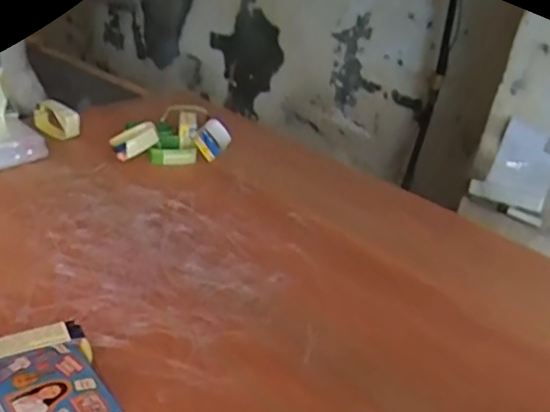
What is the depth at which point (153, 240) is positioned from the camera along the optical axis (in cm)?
57.0

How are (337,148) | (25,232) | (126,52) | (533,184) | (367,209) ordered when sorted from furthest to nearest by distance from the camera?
(126,52)
(337,148)
(533,184)
(367,209)
(25,232)

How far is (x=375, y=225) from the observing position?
2.187ft

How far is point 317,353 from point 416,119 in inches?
33.08

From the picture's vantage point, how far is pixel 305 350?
1.528 ft

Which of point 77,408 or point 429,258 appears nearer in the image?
point 77,408

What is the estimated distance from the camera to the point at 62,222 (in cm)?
57.9

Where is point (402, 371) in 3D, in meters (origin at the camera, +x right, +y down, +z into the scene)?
(0.108, 0.140, 0.465)

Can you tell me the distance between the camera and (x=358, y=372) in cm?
45.3

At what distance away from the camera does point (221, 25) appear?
5.596 feet

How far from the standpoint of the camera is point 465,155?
0.975 metres

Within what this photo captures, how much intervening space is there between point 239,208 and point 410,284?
0.225 m

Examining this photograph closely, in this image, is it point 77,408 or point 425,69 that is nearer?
point 77,408

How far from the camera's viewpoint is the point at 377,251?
0.626 m

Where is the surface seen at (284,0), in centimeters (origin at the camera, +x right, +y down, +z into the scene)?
(2.6, -54.9, 146.8)

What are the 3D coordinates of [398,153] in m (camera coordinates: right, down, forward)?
(0.286, -0.120, 1.269)

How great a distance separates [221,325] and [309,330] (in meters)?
0.078

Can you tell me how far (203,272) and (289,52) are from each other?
1077mm

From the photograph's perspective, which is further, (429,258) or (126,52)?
(126,52)

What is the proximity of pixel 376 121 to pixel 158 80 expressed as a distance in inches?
40.01

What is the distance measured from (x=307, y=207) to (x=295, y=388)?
30.6 centimetres

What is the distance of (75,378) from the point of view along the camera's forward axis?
39.3cm

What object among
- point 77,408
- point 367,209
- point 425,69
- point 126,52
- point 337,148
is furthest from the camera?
point 126,52
